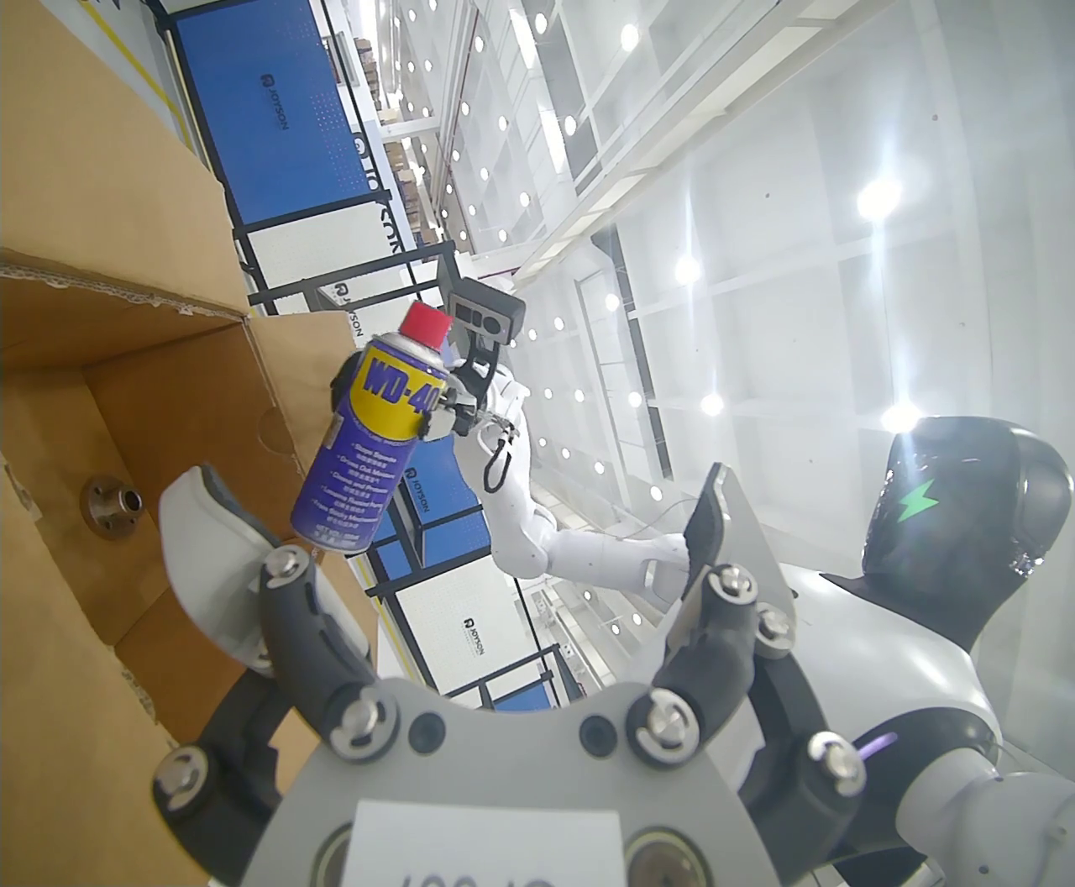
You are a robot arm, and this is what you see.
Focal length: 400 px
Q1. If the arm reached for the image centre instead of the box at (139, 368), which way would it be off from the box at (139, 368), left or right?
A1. Right.

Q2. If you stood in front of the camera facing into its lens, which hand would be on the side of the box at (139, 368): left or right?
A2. Right.

